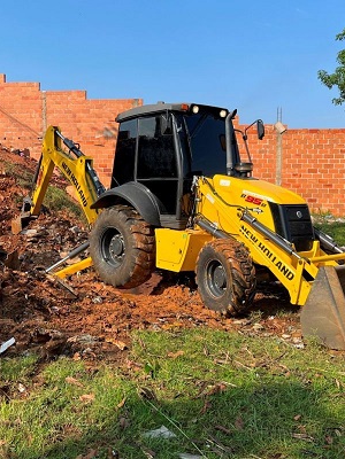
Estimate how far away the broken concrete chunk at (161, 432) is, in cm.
308.2
